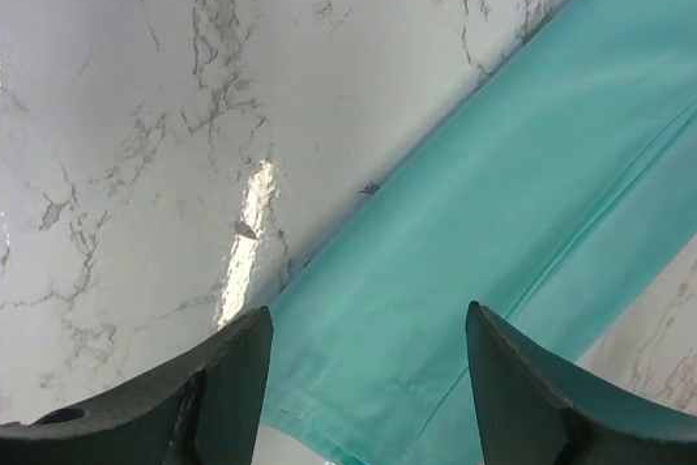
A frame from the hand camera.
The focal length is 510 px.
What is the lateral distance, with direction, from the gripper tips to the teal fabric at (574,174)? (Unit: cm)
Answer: 12.4 centimetres right
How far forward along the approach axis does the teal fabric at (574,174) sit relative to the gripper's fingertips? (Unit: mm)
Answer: 151 millimetres
